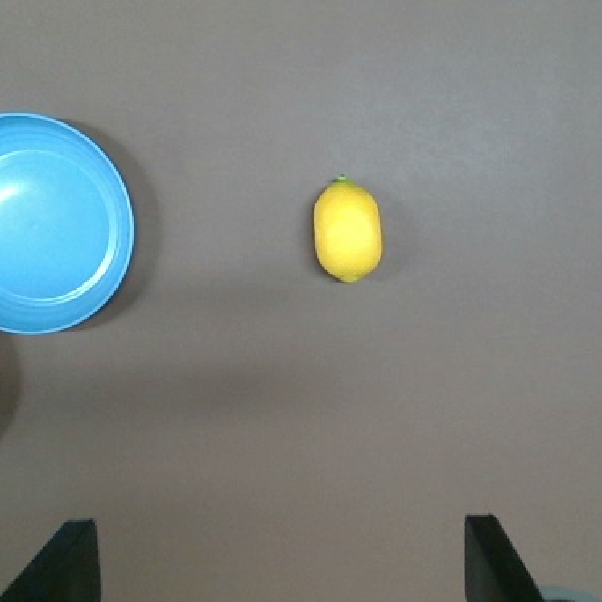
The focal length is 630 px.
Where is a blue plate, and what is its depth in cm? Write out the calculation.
Pixel: (21, 211)
Opposite edges: (23, 113), (23, 332)
Apparent size = 332 − 113 = 219 px
True size ≈ 19.6 cm
Distance = focal length × true size / apparent size = 630 × 19.6 / 219 = 56.4 cm
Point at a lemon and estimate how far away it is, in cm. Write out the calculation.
Pixel: (346, 219)
Opposite edges: (348, 179), (348, 282)
Apparent size = 282 − 179 = 103 px
True size ≈ 8.9 cm
Distance = focal length × true size / apparent size = 630 × 8.9 / 103 = 54.4 cm
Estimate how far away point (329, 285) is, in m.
0.587
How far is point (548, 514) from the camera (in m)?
0.616
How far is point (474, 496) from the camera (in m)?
0.614
